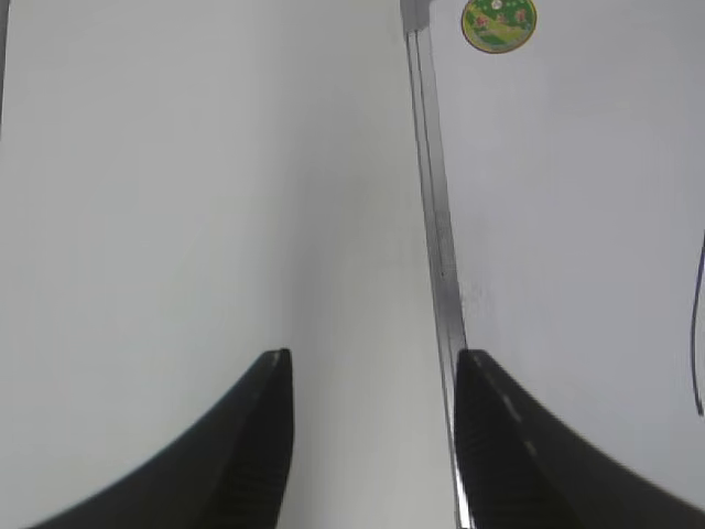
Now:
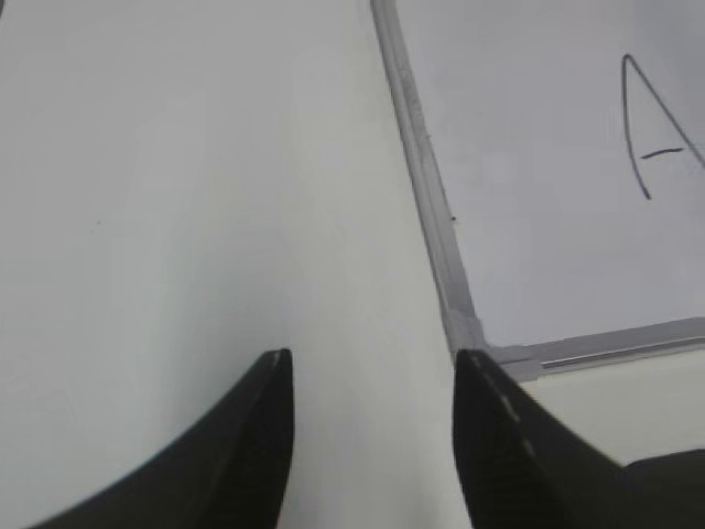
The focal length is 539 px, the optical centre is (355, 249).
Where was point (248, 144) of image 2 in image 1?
[226, 304]
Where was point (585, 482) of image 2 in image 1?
on the gripper
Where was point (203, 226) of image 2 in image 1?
[177, 409]
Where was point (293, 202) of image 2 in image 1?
hidden
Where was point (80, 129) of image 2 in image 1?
[65, 271]
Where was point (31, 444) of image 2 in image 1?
out of view
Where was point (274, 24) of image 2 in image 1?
[264, 126]
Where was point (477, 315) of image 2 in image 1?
out of view
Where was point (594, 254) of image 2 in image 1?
hidden
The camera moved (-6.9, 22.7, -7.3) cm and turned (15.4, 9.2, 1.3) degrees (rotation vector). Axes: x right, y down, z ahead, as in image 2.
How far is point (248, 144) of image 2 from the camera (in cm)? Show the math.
Same point in image 1: (226, 304)
Lens distortion: small
With the camera's turn undone = (226, 304) rotated by (-15.4, -9.2, -1.3) degrees = (120, 471)
Parallax in y = 471 - 144 = 327 px
Pixels from centre = 471 - 249 = 222 px
Depth = (focal length * move down - pixels from centre * move ahead) / parallax = (539 * 22.7 - 222 * (-7.3)) / 327 = (12235.3 - (-1620.6)) / 327 = 13855.9 / 327 = 42.4 cm
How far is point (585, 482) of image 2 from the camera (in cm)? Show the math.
Same point in image 1: it moves with the camera, so can't triangulate
Depth ~ 6.9 cm
